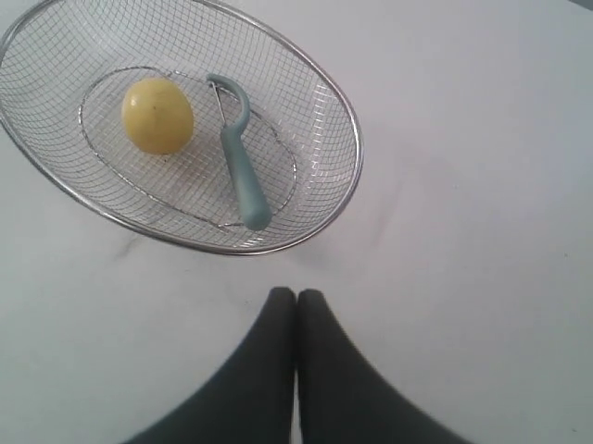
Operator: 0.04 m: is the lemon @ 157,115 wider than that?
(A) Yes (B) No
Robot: A
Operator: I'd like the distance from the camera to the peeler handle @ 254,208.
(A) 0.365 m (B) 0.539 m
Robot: A
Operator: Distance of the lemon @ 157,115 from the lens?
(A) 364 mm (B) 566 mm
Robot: A
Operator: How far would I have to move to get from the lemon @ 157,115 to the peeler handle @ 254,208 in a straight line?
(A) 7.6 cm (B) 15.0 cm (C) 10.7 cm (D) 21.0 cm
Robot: C
